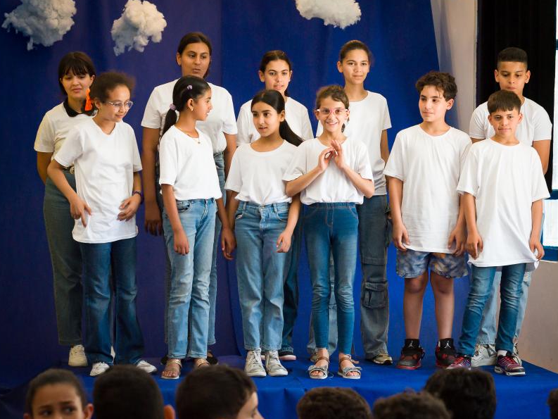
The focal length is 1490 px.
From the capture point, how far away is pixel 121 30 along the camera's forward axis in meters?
8.34

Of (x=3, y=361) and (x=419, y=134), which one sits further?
(x=3, y=361)

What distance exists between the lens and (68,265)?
6.51 metres

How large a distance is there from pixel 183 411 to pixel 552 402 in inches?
33.8

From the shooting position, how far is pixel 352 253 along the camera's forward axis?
20.7ft

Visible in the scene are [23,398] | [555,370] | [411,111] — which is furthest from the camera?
[411,111]

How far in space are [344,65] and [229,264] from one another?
1.97 meters

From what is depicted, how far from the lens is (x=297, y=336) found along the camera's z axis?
8.73 m

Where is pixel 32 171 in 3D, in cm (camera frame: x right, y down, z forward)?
(-137, -21, 829)

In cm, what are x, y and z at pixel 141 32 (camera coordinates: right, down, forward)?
(-77, -99, 831)

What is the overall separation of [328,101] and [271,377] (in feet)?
3.88

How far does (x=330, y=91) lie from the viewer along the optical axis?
6255mm

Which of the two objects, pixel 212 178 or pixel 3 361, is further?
pixel 3 361

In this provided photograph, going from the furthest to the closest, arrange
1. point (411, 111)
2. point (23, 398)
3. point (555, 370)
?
point (411, 111), point (555, 370), point (23, 398)

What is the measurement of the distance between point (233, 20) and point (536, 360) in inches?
104

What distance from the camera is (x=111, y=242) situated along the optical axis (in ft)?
20.7

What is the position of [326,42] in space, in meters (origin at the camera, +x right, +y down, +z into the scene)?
(0.29, -1.00, 8.91)

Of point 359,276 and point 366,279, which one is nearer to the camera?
point 366,279

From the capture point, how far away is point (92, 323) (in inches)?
250

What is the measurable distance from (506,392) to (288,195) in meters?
1.23

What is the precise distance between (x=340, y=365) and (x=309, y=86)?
9.85ft

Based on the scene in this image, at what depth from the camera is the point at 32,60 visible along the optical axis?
8231 millimetres

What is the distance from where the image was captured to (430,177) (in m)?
6.58
